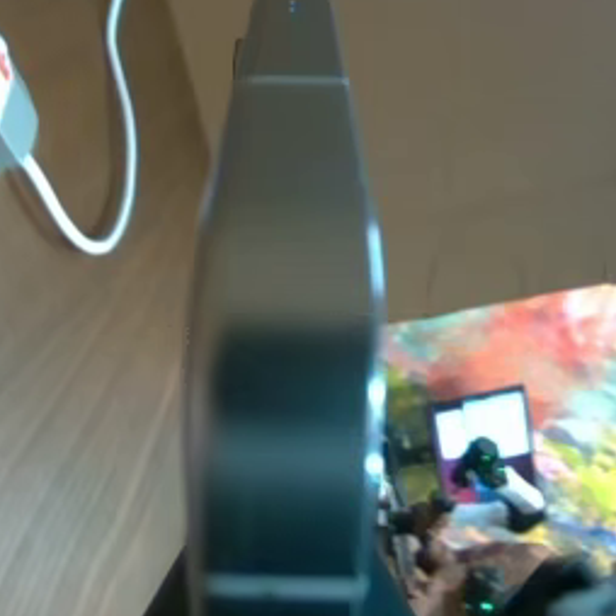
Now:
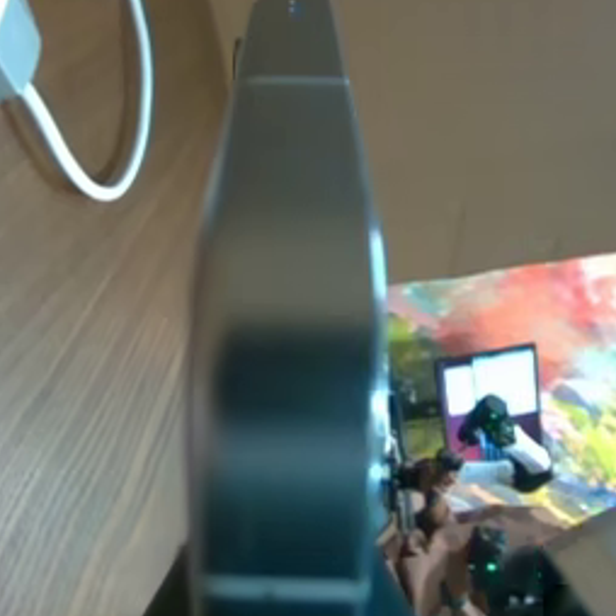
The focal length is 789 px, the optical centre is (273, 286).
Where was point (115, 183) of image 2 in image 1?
[105, 237]
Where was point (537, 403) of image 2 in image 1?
[529, 445]
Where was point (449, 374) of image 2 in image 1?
[441, 418]
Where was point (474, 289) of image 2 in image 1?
[462, 334]
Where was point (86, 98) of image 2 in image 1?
[77, 165]
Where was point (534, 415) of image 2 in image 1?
[527, 457]
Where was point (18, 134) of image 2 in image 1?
[19, 198]
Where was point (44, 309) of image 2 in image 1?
[45, 348]
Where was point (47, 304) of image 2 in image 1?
[47, 344]
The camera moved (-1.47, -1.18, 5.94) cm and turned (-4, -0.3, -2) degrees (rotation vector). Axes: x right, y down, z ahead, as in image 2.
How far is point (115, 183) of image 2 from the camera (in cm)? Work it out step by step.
Match in image 1: (105, 237)
Lens distortion: small
Corrected for the turn = (105, 237) rotated by (4, 0.3, 2) degrees = (111, 176)
Shift in y = 176 − 183 = -7 px, too small to triangulate
Depth by eye ≈ 48.5 cm
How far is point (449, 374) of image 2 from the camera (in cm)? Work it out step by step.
Match in image 1: (441, 418)
Lens distortion: small
Corrected for the turn = (441, 418) rotated by (4, 0.3, 2) degrees = (440, 368)
Shift in x = 440 − 449 = -9 px, too small to triangulate
Depth by eye ≈ 245.9 cm
